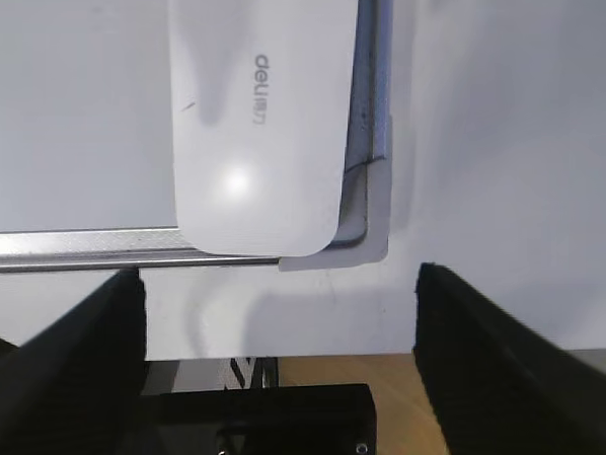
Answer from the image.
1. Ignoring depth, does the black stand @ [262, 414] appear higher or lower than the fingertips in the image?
lower
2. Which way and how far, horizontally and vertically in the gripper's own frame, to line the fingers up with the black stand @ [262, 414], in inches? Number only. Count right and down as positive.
-0.3, 5.9
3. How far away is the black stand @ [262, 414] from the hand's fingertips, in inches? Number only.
7.1
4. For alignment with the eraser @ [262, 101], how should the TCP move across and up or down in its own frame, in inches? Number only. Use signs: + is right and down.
-0.2, -1.2
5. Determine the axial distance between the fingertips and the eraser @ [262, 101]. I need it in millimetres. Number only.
72
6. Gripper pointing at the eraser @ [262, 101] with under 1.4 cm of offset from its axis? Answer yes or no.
no
